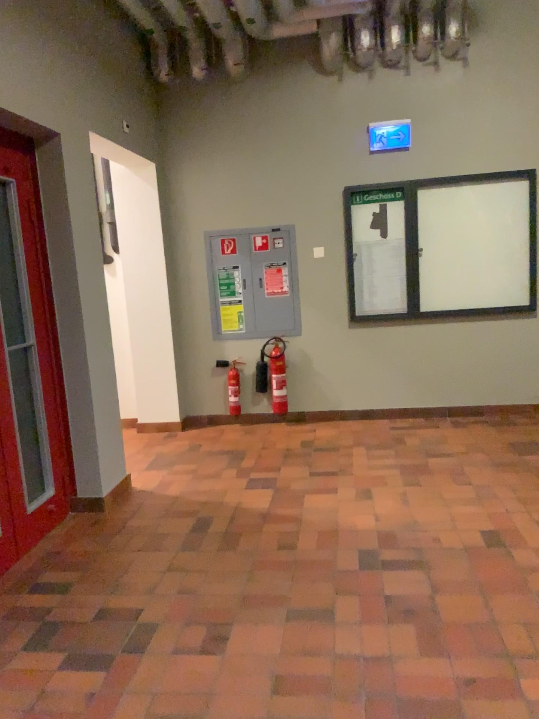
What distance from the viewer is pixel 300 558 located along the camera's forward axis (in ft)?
9.36

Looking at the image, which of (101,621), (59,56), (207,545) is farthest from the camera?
(59,56)

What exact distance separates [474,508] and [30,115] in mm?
3090

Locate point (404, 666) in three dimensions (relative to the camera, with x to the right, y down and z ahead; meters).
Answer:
(0.47, 1.08, 2.07)

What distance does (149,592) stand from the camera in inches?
104

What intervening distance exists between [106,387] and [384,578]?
2071 mm

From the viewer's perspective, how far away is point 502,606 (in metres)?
2.38

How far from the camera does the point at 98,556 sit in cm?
300

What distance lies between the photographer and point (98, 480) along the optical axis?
12.2ft

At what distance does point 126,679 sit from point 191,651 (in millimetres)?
247

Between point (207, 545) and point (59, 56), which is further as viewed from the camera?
point (59, 56)

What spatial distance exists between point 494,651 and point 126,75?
4272 mm

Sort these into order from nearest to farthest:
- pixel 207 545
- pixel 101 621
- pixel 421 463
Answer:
1. pixel 101 621
2. pixel 207 545
3. pixel 421 463

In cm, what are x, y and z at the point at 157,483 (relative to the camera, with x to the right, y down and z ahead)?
(-74, 88, 400)

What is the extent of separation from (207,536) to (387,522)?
3.13 ft

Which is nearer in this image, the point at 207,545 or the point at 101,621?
the point at 101,621

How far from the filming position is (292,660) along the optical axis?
7.00 ft

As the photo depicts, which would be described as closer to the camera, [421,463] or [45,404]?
[45,404]

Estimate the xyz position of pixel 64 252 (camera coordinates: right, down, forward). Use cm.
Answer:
(-116, -56, 341)

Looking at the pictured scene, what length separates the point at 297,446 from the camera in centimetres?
463

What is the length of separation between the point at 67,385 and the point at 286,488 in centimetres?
148

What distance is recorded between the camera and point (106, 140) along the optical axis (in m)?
4.06

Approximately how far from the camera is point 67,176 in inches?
132
